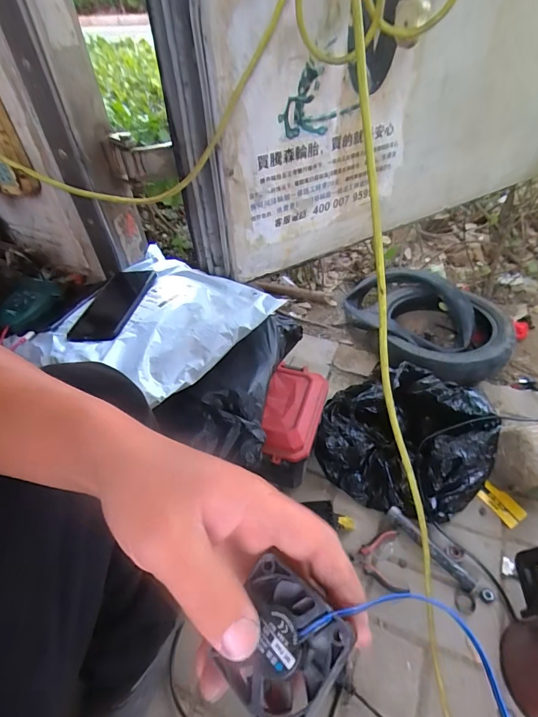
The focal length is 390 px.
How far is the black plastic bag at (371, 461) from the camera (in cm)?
77.9
